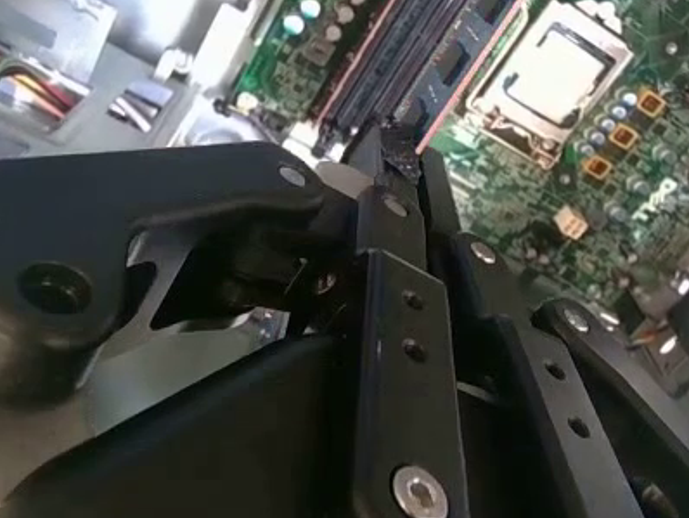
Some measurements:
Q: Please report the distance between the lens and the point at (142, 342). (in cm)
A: 9.6 centimeters
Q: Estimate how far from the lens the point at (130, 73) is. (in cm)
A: 28.6 centimeters
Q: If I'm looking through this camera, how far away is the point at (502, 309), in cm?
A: 11.0 centimeters
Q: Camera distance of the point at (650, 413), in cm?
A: 9.9 centimeters
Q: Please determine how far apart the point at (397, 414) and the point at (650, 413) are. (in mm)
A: 47 millimeters
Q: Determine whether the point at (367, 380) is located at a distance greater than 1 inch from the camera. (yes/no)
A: yes
